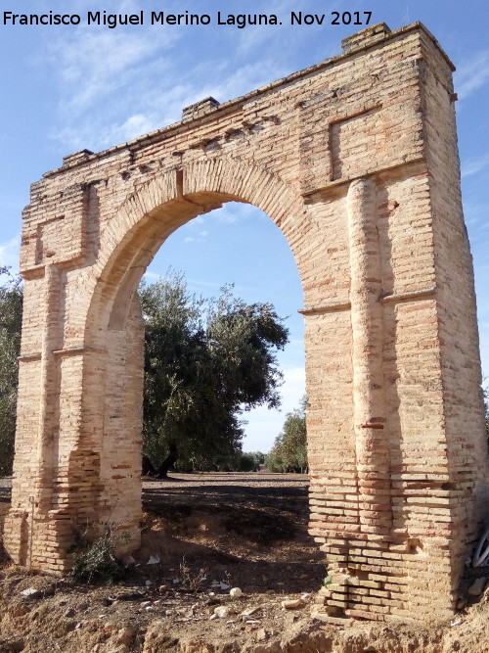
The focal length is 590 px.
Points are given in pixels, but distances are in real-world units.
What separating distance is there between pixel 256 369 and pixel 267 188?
7394 millimetres

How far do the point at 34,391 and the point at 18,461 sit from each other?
1064 mm

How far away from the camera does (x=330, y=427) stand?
6.14 m

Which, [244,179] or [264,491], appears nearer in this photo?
[244,179]

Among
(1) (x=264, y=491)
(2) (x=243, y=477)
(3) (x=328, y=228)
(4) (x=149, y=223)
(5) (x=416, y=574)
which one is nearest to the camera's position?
(5) (x=416, y=574)

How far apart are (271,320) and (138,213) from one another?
7.58 m

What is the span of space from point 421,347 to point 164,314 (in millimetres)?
9767

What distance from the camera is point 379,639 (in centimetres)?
509

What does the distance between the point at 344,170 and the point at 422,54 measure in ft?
4.67

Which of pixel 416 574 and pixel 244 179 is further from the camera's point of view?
pixel 244 179

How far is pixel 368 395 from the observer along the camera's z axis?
5.83 meters

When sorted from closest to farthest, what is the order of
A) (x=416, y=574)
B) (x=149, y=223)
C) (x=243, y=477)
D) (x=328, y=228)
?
(x=416, y=574) → (x=328, y=228) → (x=149, y=223) → (x=243, y=477)

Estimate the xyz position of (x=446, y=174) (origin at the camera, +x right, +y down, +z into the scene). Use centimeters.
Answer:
(224, -168, 655)

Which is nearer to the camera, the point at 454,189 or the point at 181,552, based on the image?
the point at 454,189

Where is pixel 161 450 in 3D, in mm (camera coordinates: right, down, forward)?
(-1993, 2996, 14281)

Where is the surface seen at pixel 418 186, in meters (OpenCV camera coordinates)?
(1.76, -1.41, 5.99)

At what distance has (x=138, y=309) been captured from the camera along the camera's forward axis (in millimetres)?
9516

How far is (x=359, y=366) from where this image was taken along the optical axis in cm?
594

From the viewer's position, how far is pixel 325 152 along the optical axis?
6695 millimetres

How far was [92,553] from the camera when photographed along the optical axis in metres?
7.81

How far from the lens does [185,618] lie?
6281 millimetres

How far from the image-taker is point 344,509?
5883 millimetres

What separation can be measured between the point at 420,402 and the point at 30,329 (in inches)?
244
